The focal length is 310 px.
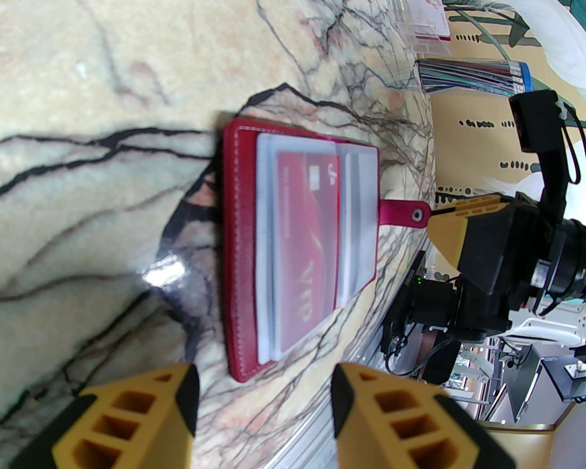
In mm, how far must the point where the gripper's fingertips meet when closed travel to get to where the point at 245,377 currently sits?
31

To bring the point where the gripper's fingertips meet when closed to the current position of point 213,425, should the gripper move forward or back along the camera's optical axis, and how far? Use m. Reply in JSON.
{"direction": "forward", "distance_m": 0.019}

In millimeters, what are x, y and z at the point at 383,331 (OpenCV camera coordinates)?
(134, 120, 311)

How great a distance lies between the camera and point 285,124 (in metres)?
0.13

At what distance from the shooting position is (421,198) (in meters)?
0.41

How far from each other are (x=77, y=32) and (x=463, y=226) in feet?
0.71

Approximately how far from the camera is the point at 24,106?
5.0 centimetres

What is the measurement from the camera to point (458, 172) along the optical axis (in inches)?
21.35

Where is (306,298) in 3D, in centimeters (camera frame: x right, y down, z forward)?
(1.9, 3.4, 13.8)

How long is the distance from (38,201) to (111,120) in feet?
0.10

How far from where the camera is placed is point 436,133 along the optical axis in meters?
0.54

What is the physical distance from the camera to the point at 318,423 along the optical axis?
0.674 ft

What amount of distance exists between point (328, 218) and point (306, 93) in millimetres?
63

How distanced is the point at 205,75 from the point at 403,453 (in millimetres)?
118

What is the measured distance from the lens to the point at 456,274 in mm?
607

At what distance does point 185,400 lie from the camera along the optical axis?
7.5cm

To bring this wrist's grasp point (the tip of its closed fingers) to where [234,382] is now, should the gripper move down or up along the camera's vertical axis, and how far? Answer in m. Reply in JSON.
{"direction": "down", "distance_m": 0.023}

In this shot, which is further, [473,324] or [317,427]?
[473,324]

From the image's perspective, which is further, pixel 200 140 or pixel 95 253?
pixel 200 140

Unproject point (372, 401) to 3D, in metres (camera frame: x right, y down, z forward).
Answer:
(0.027, 0.044, 0.062)

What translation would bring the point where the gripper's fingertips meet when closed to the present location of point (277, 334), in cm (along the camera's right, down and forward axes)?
(1.0, 0.0, 3.1)

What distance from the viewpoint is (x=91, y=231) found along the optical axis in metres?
0.07

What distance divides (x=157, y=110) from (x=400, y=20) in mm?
363

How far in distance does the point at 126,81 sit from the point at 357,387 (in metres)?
0.10

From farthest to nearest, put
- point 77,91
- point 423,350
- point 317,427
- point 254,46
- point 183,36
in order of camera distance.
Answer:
point 423,350
point 317,427
point 254,46
point 183,36
point 77,91

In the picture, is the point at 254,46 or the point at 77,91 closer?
the point at 77,91

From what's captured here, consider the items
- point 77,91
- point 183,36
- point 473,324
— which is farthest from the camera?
point 473,324
